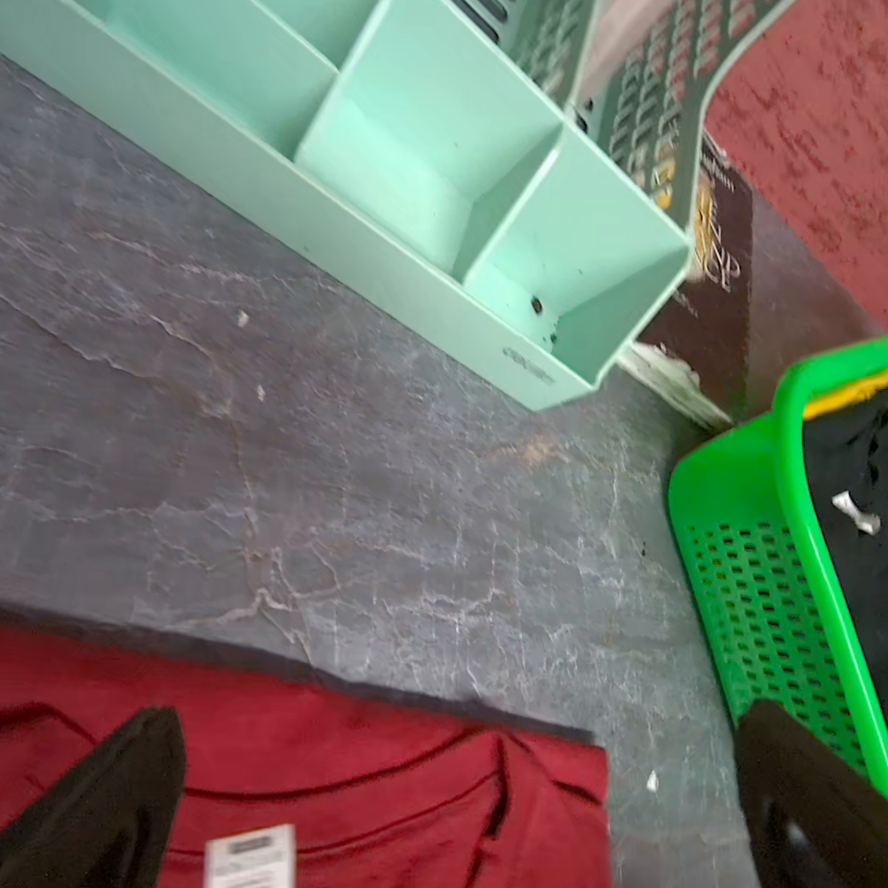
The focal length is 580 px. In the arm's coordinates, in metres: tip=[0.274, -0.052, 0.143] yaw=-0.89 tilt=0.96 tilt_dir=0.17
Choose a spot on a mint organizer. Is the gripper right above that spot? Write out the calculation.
Mint organizer: at (373, 22)
Where the gripper would land: (237, 668)
Gap right in the picture ≈ 0.000 m
Gap up in the picture ≈ 0.199 m
Picture right, in the arm's axes = (cos(yaw), sin(yaw)) = (cos(-0.89), sin(-0.89)) = (0.629, -0.777)
Picture up, in the arm's axes = (-sin(yaw), cos(yaw)) = (0.777, 0.629)
Move = gap right × picture right + gap up × picture up = 0.000 × (0.629, -0.777) + 0.199 × (0.777, 0.629) = (0.155, 0.125) m
Target = tip + move = (0.274, -0.052) + (0.155, 0.125) = (0.429, 0.073) m
Distance to move = √(0.155² + 0.125²) = 0.199 m
Lined up (within 0.02 m)? 0.199 ≥ 0.02, so no
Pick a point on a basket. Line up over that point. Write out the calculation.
Basket: at (783, 642)
Where the gripper would land: (237, 668)
Gap right in the picture ≈ 0.253 m
Gap up in the picture ≈ 0.004 m
Picture right, in the arm's axes = (cos(yaw), sin(yaw)) = (cos(-0.89), sin(-0.89)) = (0.629, -0.777)
Picture up, in the arm's axes = (-sin(yaw), cos(yaw)) = (0.777, 0.629)
Move = gap right × picture right + gap up × picture up = 0.253 × (0.629, -0.777) + 0.004 × (0.777, 0.629) = (0.162, -0.194) m
Target = tip + move = (0.274, -0.052) + (0.162, -0.194) = (0.436, -0.246) m
Distance to move = √(0.162² + (-0.194)²) = 0.253 m
Lined up already (within 0.02 m)? 0.253 ≥ 0.02, so no
